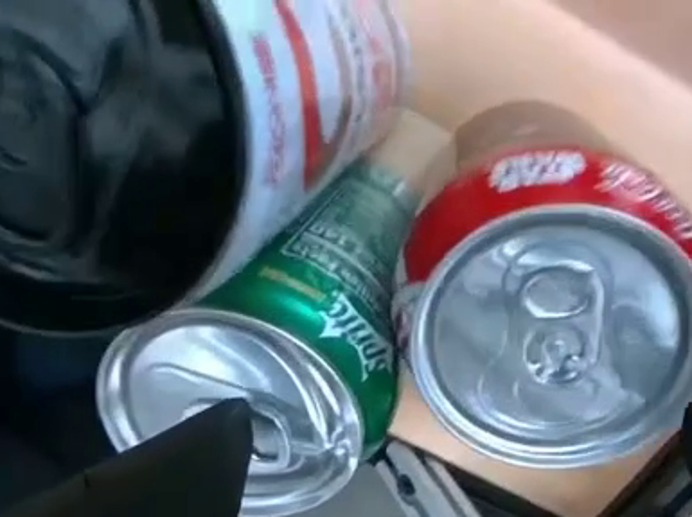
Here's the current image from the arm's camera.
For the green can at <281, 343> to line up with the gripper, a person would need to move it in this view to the right.
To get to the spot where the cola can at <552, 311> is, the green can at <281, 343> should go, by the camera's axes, 5.2 centimeters to the right, 0.6 centimeters up and 0.6 centimeters back.
